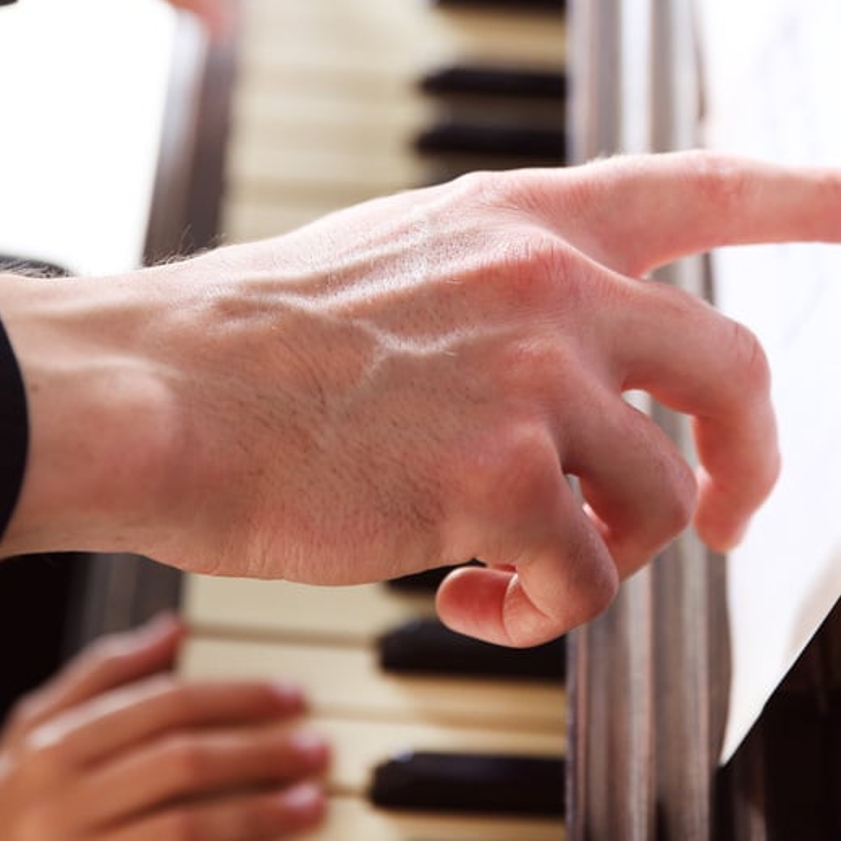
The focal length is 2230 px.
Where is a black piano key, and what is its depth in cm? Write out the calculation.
Position in the image: (469, 783)
Endpoints: (369, 781), (563, 786)
Apparent span = √((563 − 369)² + (786 − 781)²) = 194 px
Real span ≈ 8.0 cm
Distance = focal length × real span / apparent span = 2230 × 8.0 / 194 = 92.0 cm
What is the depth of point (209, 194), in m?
1.08
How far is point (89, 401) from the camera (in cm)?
63.6
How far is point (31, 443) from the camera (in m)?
0.63
